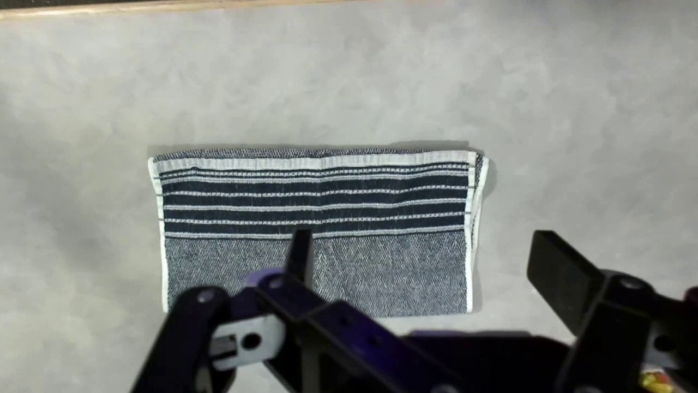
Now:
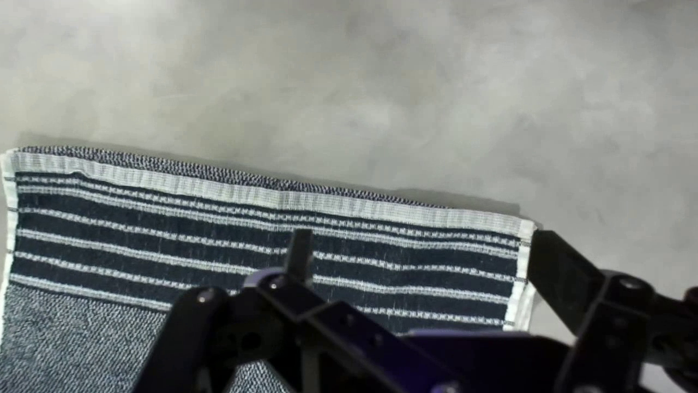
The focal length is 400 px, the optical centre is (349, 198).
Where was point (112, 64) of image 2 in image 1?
[196, 93]
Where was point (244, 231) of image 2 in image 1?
[301, 185]
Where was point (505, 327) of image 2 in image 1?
[465, 217]
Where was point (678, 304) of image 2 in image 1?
on the gripper
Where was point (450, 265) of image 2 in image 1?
[429, 185]
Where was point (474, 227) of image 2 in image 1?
[440, 161]
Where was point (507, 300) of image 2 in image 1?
[465, 200]
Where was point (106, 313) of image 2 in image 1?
[228, 245]
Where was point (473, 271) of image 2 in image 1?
[443, 186]
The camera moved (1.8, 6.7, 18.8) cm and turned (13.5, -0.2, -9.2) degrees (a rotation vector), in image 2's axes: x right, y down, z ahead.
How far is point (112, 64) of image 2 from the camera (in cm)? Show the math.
Same point in image 1: (196, 93)
Lens distortion: small
Without the rotation = (196, 93) rotated by (-13.5, 0.2, 9.2) degrees = (214, 167)
Parallax in y = 167 - 64 = 103 px
Pixels from centre = 167 - 198 = -31 px
Depth = (focal length * move down - pixels from centre * move ahead) / parallax = (400 * 6.7 - (-31) * 18.8) / 103 = (2680 - (-582.8)) / 103 = 3262.8 / 103 = 31.7 cm
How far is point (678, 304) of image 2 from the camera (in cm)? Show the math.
Same point in image 1: it moves with the camera, so can't triangulate
Depth by eye ≈ 11.3 cm
